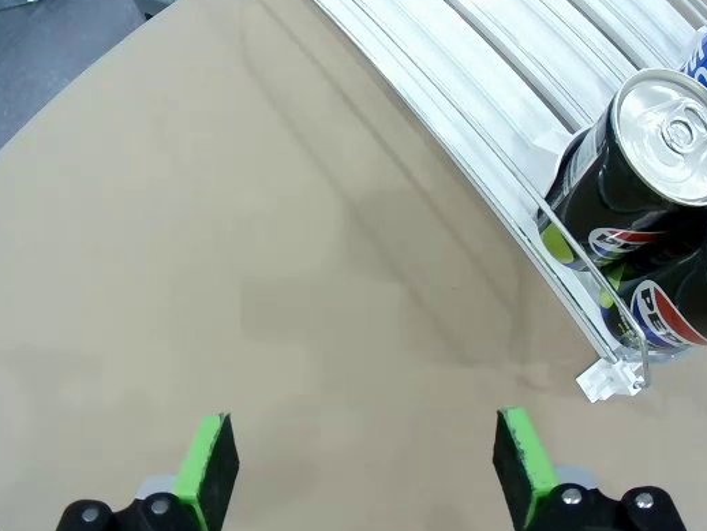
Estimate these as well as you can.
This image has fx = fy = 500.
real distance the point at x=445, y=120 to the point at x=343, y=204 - 7.6cm
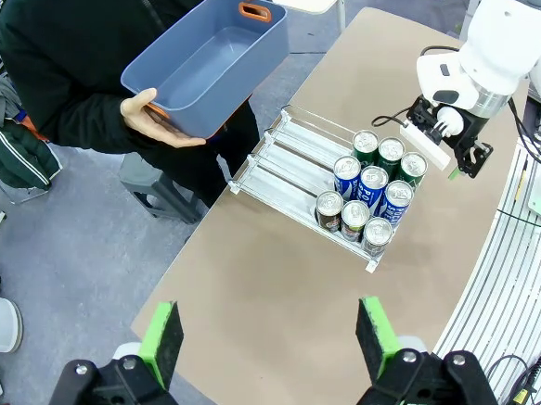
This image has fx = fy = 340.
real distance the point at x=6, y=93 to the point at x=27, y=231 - 102.5cm
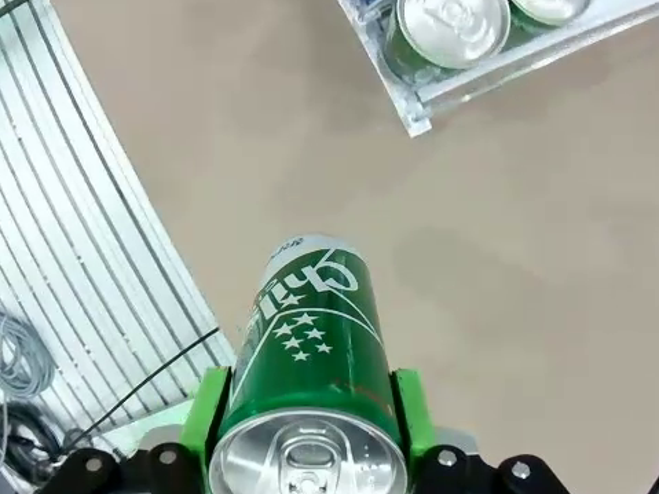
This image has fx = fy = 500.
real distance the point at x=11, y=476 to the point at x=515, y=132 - 81.9cm
